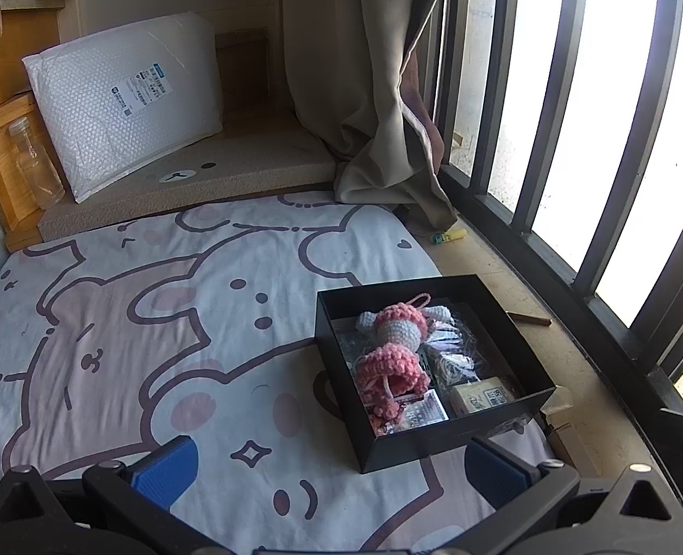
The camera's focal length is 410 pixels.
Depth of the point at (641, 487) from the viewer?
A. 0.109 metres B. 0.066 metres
B
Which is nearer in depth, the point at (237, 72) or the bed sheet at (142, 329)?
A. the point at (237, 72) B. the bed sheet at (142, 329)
B
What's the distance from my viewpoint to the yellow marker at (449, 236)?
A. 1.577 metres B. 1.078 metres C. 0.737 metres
C
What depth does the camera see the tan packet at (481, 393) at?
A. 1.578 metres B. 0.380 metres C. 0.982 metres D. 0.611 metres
B
